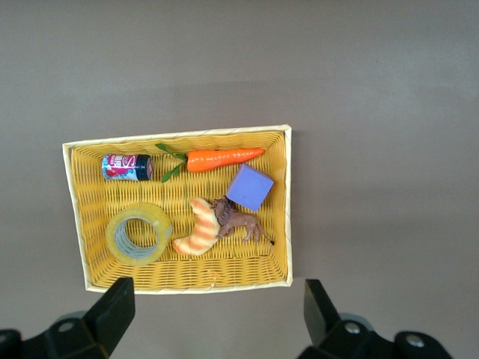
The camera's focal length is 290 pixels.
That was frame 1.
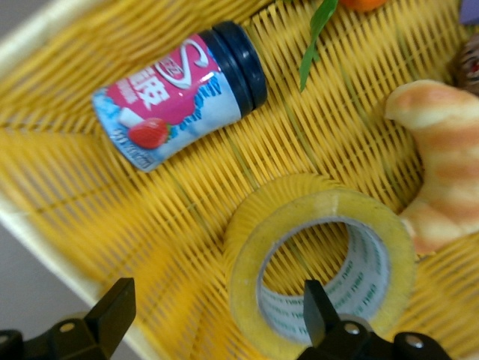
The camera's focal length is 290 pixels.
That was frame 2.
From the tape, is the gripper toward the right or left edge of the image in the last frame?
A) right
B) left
B
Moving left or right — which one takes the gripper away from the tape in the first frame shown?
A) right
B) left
A
